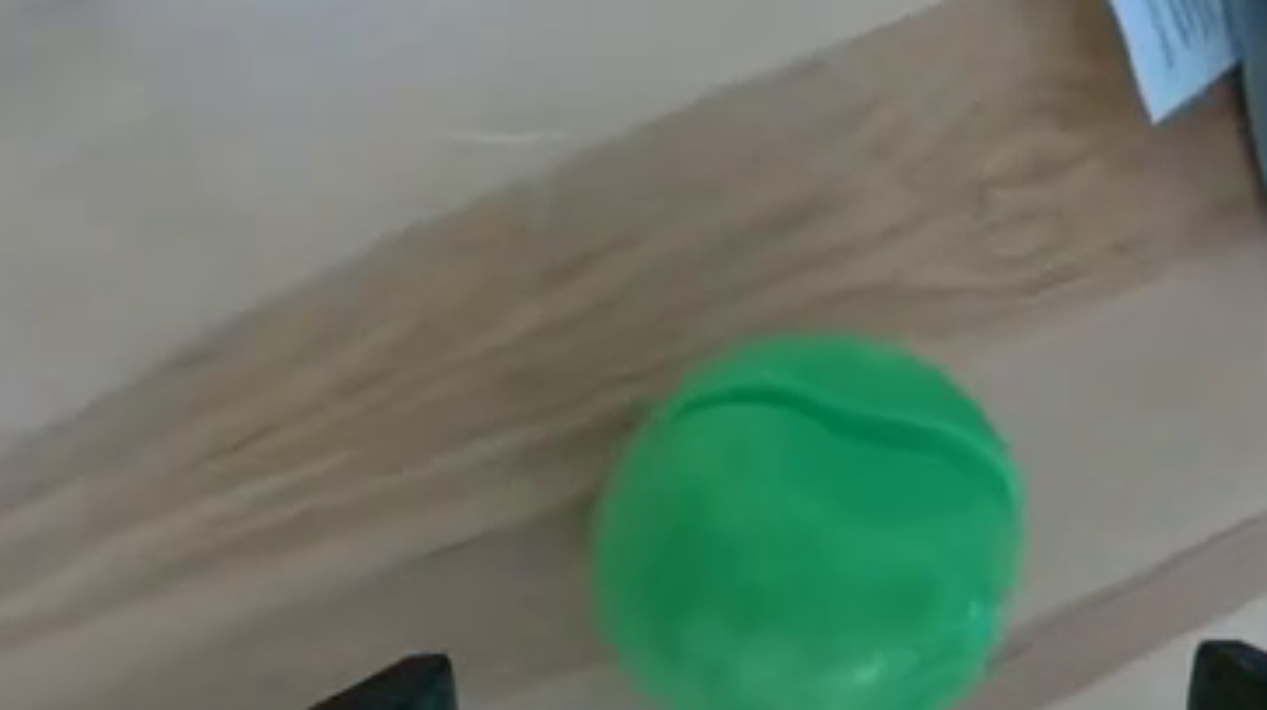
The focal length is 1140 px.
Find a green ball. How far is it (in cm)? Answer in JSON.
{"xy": [810, 522], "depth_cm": 11.7}
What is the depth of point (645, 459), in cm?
12.3
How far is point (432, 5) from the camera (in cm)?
13.2
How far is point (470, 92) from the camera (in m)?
0.136
